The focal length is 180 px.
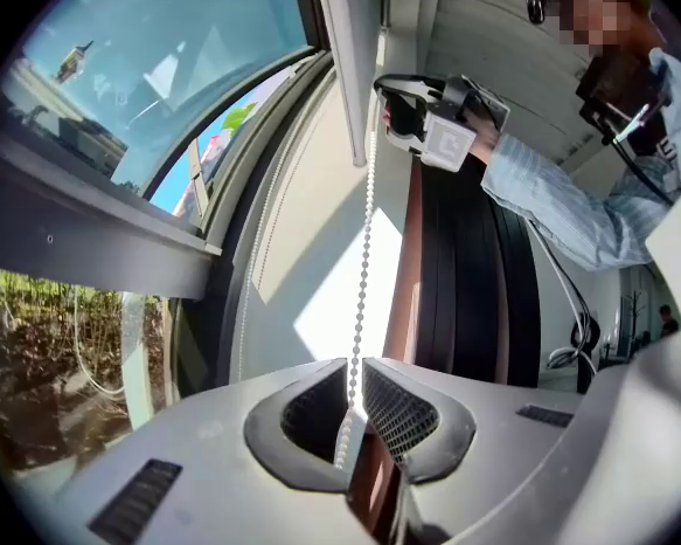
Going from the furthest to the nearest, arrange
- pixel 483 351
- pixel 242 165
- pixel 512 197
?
1. pixel 483 351
2. pixel 242 165
3. pixel 512 197

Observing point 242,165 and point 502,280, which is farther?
point 502,280

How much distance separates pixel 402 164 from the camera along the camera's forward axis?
0.286m

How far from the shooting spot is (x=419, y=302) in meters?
0.299

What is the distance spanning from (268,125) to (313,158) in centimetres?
11.3

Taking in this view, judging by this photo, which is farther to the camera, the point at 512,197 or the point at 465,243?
the point at 465,243

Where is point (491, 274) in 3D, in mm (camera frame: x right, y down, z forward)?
(406, 5, 383)

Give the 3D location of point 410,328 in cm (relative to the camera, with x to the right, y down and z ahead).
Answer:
(12.1, 9.8, 28.6)

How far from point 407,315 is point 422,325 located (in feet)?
0.132

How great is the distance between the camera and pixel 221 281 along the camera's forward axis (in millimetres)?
257

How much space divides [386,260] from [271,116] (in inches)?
14.09

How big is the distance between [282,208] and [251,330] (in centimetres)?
21.5

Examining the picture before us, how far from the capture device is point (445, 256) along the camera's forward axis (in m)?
0.310

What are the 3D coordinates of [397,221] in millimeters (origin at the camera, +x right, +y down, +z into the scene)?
(91, -82, 267)

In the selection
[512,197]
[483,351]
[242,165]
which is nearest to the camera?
[512,197]

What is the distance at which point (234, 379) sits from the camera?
0.261 m

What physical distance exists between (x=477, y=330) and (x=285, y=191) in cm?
52.8

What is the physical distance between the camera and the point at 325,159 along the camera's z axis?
310 mm

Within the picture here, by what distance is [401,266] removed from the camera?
26.3cm

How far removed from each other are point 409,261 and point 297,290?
0.635 ft

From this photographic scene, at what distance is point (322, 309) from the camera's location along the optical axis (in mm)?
260

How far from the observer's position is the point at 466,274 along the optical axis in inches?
15.21

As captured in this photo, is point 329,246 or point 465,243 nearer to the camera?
point 329,246
